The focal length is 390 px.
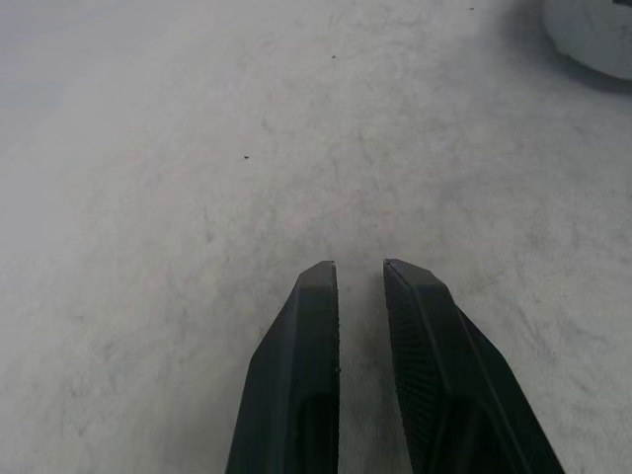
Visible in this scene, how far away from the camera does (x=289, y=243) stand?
0.413 ft

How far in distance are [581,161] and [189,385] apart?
0.129m

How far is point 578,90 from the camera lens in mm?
123

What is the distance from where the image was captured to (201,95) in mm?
190

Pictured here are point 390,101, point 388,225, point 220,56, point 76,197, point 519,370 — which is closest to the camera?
point 519,370

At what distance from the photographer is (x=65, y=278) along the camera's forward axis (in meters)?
0.152

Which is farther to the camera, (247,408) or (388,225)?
(388,225)

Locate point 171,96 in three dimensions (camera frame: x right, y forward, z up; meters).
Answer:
(-0.075, 0.199, 0.074)

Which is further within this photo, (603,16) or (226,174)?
(226,174)

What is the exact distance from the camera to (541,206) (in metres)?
0.106

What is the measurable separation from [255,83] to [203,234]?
3.26 inches

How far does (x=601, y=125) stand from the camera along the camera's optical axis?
0.114m

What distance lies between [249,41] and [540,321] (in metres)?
0.189

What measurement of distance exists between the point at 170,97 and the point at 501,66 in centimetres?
15.4

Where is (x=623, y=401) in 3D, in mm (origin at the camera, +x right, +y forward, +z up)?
(63, 79, -34)

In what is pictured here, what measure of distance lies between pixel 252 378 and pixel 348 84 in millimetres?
130

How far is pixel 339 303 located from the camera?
0.358 ft

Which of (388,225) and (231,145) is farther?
(231,145)

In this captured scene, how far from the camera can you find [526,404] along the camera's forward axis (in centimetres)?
6.0

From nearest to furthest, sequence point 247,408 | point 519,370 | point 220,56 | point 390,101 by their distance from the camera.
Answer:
point 247,408, point 519,370, point 390,101, point 220,56

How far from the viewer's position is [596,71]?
0.124m

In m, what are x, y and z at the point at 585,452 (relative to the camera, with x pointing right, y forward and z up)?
(0.054, 0.077, -0.043)

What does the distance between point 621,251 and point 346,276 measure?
7.0 cm
